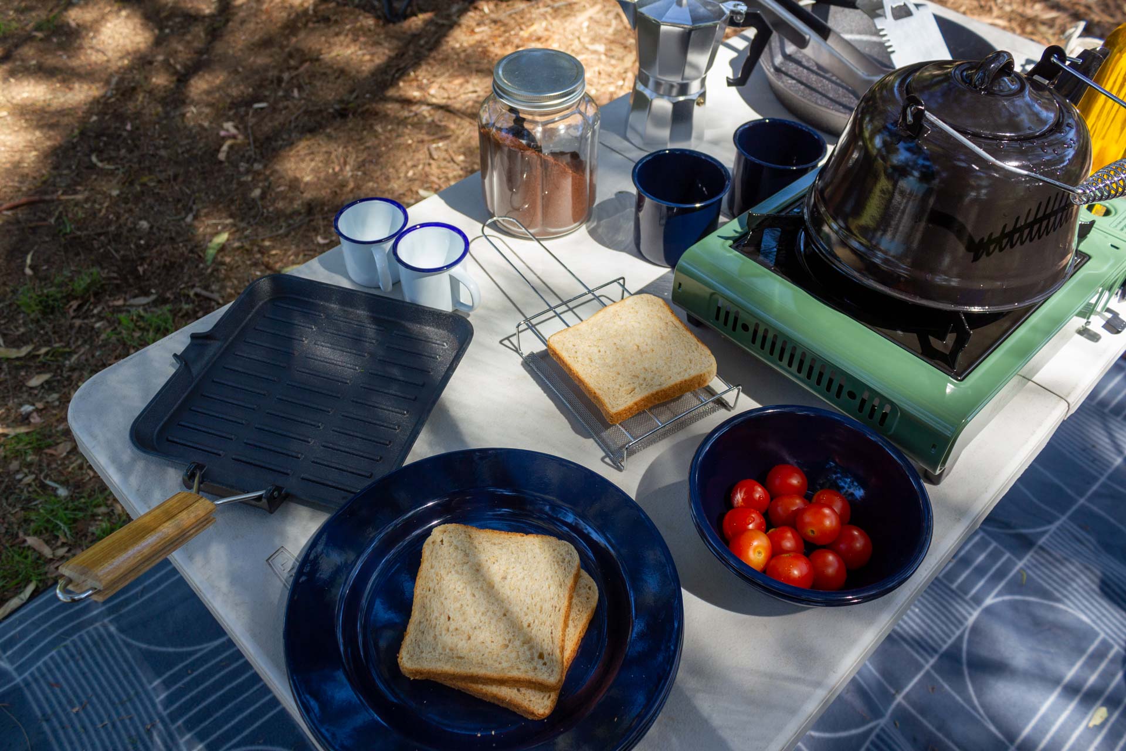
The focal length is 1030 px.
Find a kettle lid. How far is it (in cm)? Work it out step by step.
Position in the image: (986, 98)
Edge pixels: (908, 79), (1058, 115)
Apparent span = √((1058 − 908)² + (115 − 79)²) = 154 px
Physical span ≈ 9.3 cm
Distance = focal length × physical span ÷ apparent span = 1030 × 9.3 ÷ 154 = 62.2 cm
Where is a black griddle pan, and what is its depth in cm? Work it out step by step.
Position in the image: (302, 392)
Edge pixels: (133, 443), (471, 338)
Apparent span = √((471 − 133)² + (443 − 338)²) = 354 px
Physical span ≈ 25.5 cm
Distance = focal length × physical span ÷ apparent span = 1030 × 25.5 ÷ 354 = 74.2 cm
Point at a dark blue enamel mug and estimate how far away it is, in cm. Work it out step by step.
Position in the image: (677, 202)
Edge pixels: (652, 261), (697, 151)
Apparent span = √((697 − 652)² + (261 − 151)²) = 119 px
Physical span ≈ 9.7 cm
Distance = focal length × physical span ÷ apparent span = 1030 × 9.7 ÷ 119 = 84.0 cm
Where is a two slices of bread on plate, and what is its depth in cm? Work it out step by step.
Position in the image: (498, 616)
Edge pixels: (414, 591), (581, 639)
Apparent span = √((581 − 414)² + (639 − 591)²) = 174 px
Physical span ≈ 10.3 cm
Distance = focal length × physical span ÷ apparent span = 1030 × 10.3 ÷ 174 = 61.0 cm
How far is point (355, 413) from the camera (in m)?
0.733
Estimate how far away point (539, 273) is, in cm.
85.7
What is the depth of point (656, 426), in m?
0.730
